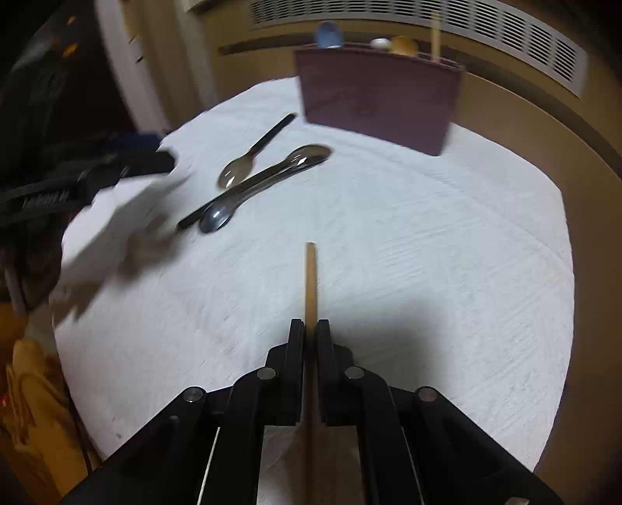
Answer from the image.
Is point 360,336 further back in the scene than point 383,112? (yes/no) -> No.
Would you say the wooden chopstick at 311,279 or point 251,181 is farther from the camera? Don't guess: give "not visible" if it isn't shown. -> Point 251,181.
